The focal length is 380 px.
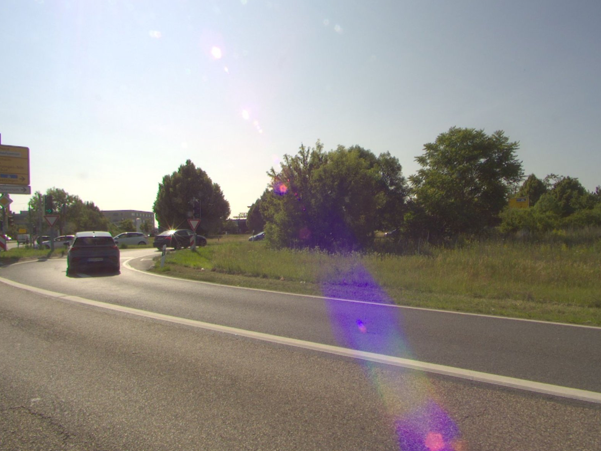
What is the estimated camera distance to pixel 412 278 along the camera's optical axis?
36.2 ft

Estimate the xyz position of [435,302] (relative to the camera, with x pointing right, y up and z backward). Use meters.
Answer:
(3.08, -1.68, -8.42)

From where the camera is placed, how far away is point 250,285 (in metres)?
11.0

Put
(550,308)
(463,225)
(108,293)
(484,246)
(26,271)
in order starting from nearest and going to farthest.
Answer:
1. (550,308)
2. (108,293)
3. (26,271)
4. (484,246)
5. (463,225)

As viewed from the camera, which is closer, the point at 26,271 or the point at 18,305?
the point at 18,305

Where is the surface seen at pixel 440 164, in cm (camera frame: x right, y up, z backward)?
(1167, 491, -3101)

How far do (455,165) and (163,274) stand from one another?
2496 centimetres

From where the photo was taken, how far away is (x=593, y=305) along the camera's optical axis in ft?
25.7

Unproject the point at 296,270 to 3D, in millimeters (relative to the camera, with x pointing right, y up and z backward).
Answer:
(-138, -1509, -13070)

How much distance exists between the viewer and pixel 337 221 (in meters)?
24.4

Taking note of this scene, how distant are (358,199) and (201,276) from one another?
508 inches

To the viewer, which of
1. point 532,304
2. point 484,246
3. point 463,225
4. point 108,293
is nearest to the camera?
point 532,304

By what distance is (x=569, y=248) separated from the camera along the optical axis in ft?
64.9

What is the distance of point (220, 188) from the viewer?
5162 centimetres

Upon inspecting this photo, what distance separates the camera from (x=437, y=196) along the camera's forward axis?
2929 centimetres

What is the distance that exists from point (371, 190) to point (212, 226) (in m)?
27.3

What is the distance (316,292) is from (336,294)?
55 cm

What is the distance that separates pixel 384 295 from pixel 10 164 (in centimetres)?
2430

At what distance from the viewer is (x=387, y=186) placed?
30.1m

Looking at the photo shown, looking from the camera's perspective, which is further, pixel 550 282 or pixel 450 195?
pixel 450 195

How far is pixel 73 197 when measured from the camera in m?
65.1

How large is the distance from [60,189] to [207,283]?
207ft
